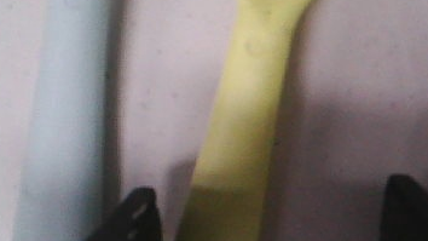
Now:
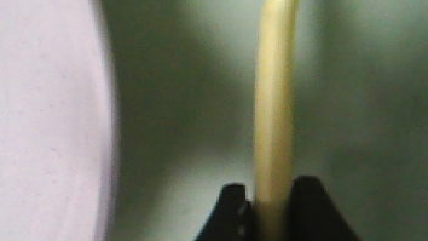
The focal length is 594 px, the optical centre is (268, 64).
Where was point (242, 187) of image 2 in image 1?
on the gripper
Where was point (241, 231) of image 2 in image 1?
on the gripper
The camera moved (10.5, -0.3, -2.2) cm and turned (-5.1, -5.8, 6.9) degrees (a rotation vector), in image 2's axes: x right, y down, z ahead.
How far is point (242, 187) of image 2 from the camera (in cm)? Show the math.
Match in image 1: it moves with the camera, so can't triangulate
Estimated depth ≈ 11.3 cm
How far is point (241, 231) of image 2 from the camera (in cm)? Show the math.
Match in image 1: it moves with the camera, so can't triangulate
Estimated depth ≈ 9.3 cm
